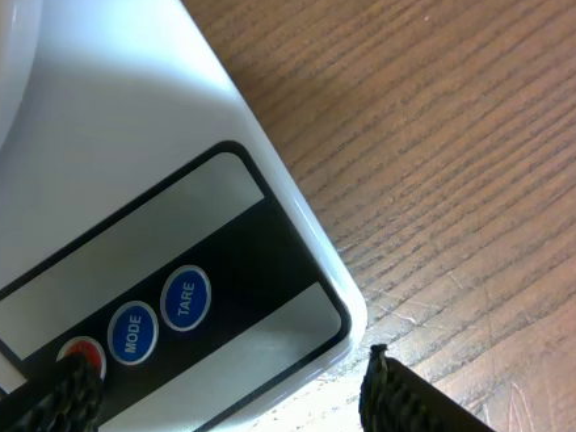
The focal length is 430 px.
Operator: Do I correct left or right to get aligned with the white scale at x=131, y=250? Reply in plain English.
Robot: Horizontally, the white scale at x=131, y=250 is offset from the gripper to the left.
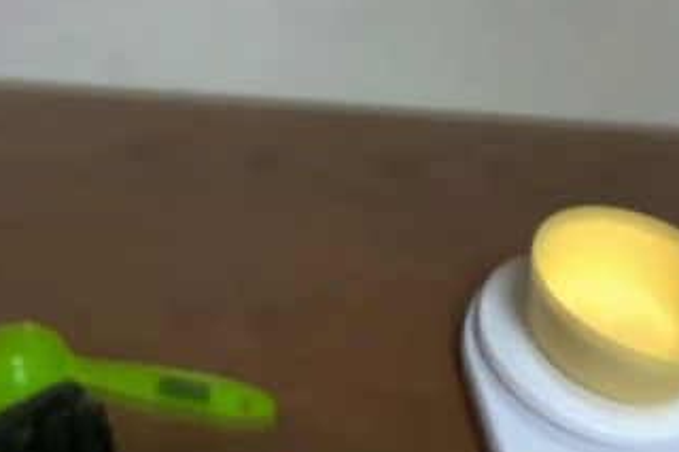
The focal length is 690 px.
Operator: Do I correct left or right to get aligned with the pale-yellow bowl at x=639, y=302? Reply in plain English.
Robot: Horizontally, the pale-yellow bowl at x=639, y=302 is offset from the gripper to the right.
